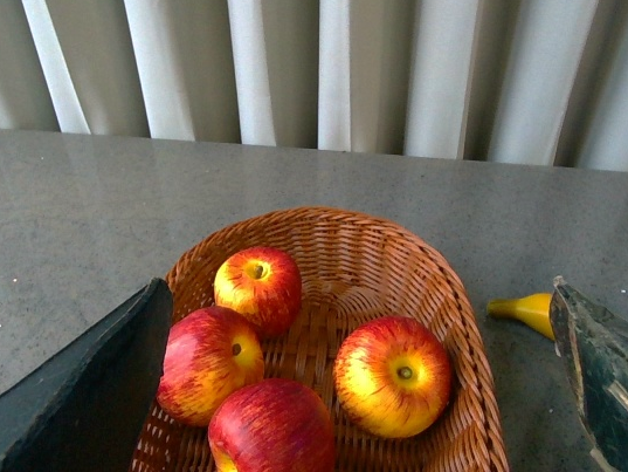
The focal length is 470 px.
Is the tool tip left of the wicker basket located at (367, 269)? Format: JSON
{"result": true}
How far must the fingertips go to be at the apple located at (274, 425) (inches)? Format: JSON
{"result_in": 6.4}
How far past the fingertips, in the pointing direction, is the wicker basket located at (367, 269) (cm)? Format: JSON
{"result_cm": 26.1}
